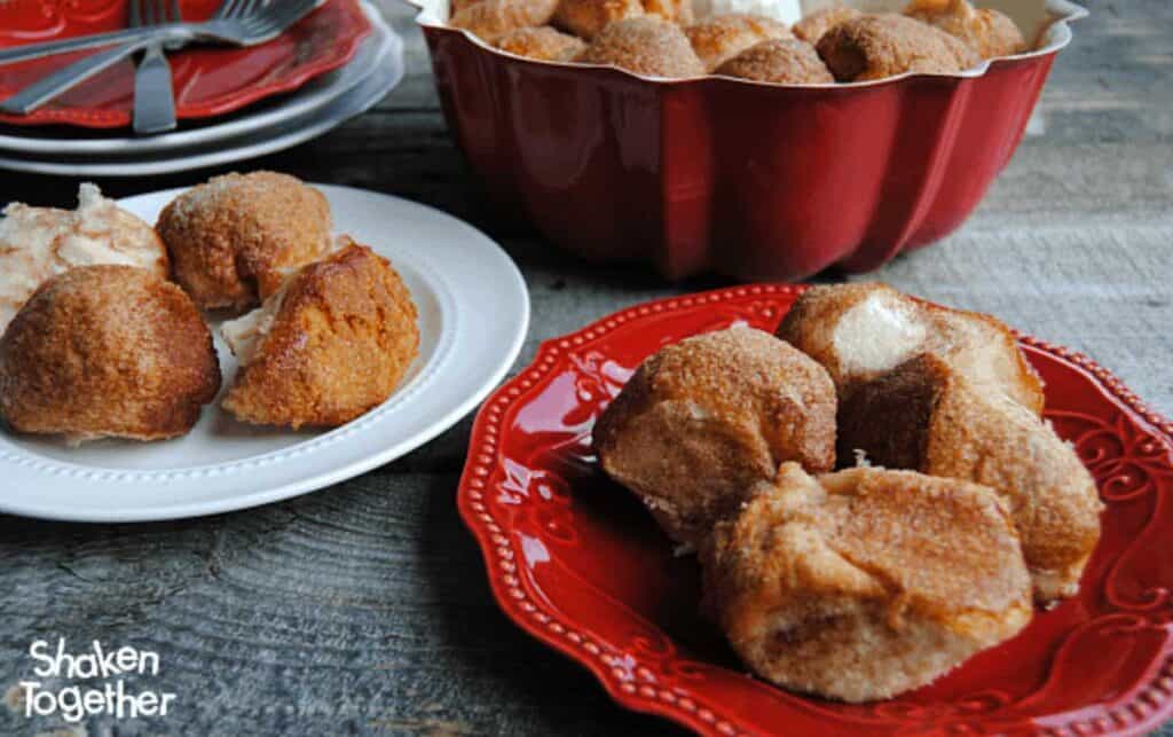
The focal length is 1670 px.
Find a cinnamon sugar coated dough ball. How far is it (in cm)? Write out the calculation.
Pixel: (866, 579)
Edges: (706, 588), (1025, 572)
Span in the image = √((1025 − 706)² + (588 − 572)²) = 319 px
Real span ≈ 6.7 cm
Distance = focal length × real span / span in the image = 1670 × 6.7 / 319 = 35.1 cm
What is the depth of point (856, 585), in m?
0.346
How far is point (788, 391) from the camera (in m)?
0.397
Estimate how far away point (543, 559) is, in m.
0.385
